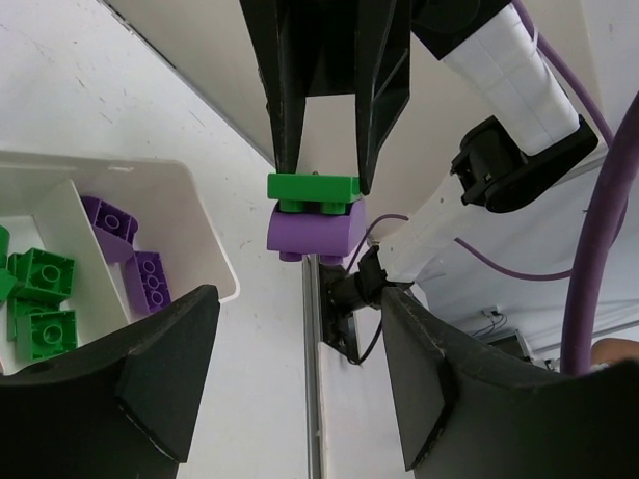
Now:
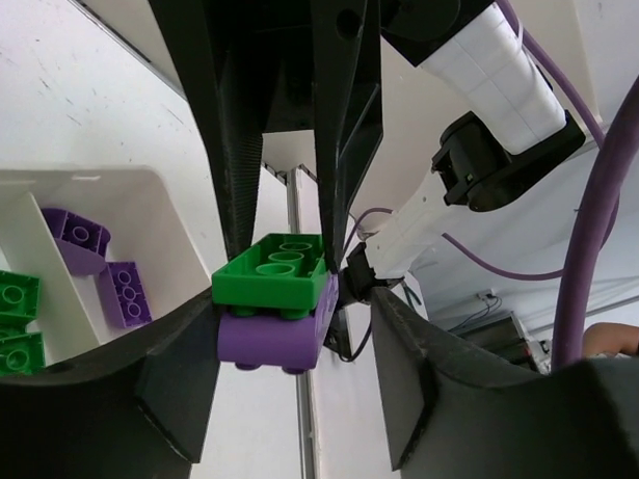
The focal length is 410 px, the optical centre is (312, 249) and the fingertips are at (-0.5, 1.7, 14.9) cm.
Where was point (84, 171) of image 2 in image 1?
[119, 162]
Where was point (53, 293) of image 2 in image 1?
[87, 275]
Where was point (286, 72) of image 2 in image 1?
[325, 53]
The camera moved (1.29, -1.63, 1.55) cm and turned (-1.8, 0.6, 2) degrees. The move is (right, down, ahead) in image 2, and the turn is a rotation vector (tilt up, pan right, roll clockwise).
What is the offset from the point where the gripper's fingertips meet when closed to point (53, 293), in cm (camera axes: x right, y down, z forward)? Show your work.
In image 1: (87, 275)
Lens distortion: small
With the camera's turn undone = (87, 275) rotated by (1.8, -0.6, -2) degrees = (83, 270)
Shift in x = 83 - 53 = 30 px
Pixels from centre = 83 - 312 = -229 px
Depth = (focal length · move right - pixels from centre · move ahead) / shift = (410 · 1.29 - (-229) · 1.55) / 30 = (528.9 - (-354.95)) / 30 = 883.85 / 30 = 29.5 cm
Right of the camera ≈ -18.9 cm
Down from the camera ≈ 3.2 cm
Offset = (right, down, depth) - fingertips = (-18.9, 3.2, 29.5) - (-0.5, 1.7, 14.9) = (-18.4, 1.5, 14.6) cm
Is that point where the fingertips would close? no
